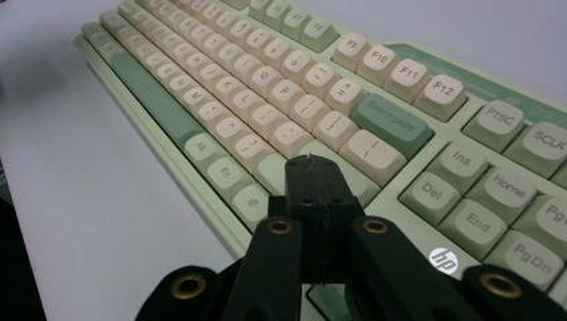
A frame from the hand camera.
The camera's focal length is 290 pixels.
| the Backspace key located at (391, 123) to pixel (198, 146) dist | 100 mm |
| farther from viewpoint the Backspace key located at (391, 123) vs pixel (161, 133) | pixel (161, 133) |
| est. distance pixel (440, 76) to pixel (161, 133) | 157 mm |
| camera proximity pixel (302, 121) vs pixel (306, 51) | pixel (302, 121) |
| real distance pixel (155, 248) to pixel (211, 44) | 138 mm |
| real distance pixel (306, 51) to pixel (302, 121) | 56 mm |
